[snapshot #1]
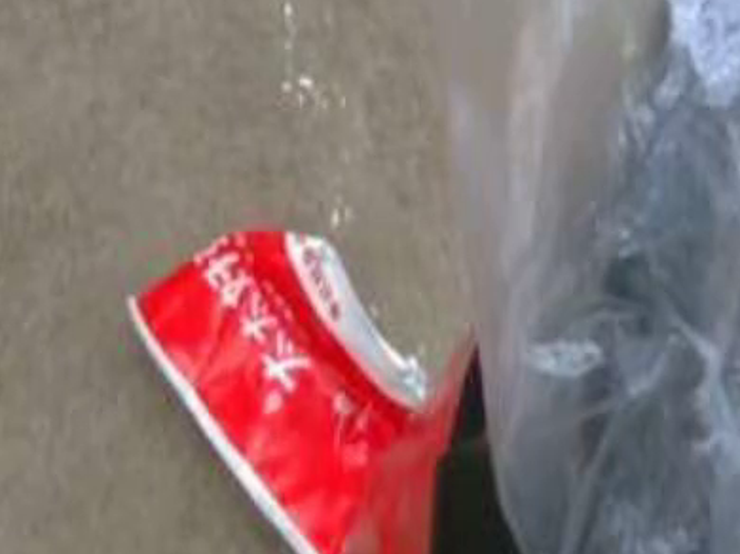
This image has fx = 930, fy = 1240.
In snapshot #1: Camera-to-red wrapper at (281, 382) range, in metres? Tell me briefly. It's roughly 0.496 m from the lens.
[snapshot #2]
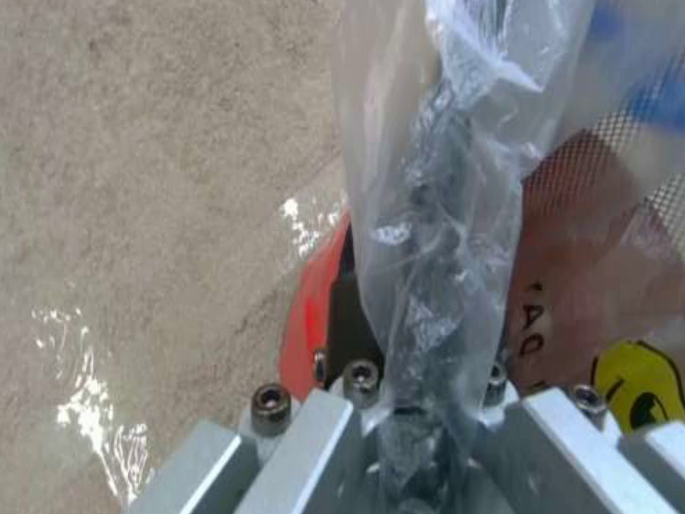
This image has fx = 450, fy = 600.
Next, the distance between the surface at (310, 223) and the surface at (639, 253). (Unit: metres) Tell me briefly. I'd say 0.291 m.
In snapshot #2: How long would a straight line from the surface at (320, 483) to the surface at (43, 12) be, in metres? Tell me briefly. 0.491 m or so.
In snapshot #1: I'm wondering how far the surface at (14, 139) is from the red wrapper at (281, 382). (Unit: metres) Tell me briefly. It comes to 0.185 m.
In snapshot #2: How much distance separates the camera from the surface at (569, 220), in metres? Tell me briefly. The depth is 0.207 m.
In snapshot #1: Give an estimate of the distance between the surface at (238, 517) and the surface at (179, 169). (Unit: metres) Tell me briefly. Around 0.159 m.
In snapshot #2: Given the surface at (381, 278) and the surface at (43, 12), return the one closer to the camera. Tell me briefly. The surface at (381, 278) is nearer the lens.
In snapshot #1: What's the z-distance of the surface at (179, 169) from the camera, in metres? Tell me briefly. 0.559 m.
